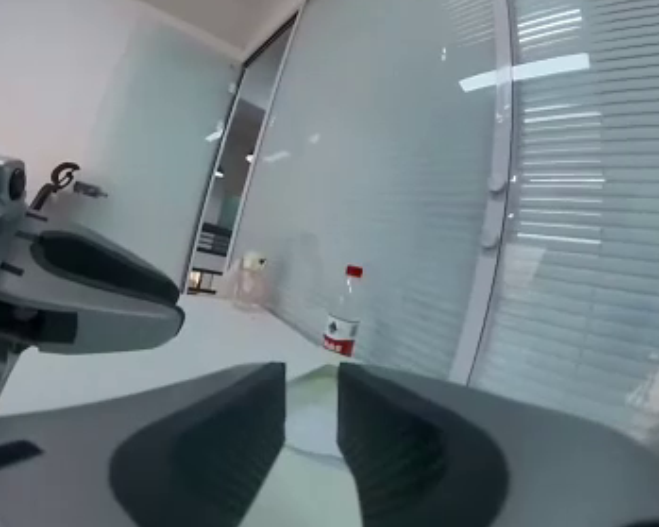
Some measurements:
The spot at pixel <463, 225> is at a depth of 51.3 cm.
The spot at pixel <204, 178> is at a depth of 178.5 cm.
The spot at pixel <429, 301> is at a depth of 54.7 cm.
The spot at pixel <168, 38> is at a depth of 145.7 cm.
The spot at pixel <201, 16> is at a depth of 156.1 cm.
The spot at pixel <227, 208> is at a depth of 191.6 cm.
